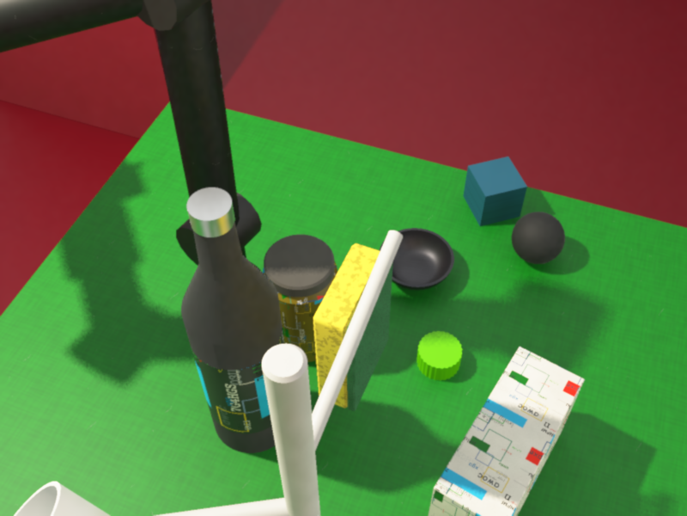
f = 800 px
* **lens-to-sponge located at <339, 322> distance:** 50.4 cm.
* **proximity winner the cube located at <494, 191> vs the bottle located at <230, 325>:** The bottle.
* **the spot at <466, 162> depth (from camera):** 211.4 cm.
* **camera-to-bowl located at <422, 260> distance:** 87.9 cm.
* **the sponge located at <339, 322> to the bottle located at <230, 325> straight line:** 11.9 cm.
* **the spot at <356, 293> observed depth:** 51.7 cm.
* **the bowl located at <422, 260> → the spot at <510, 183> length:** 13.1 cm.
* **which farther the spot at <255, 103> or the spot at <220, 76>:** The spot at <255, 103>.
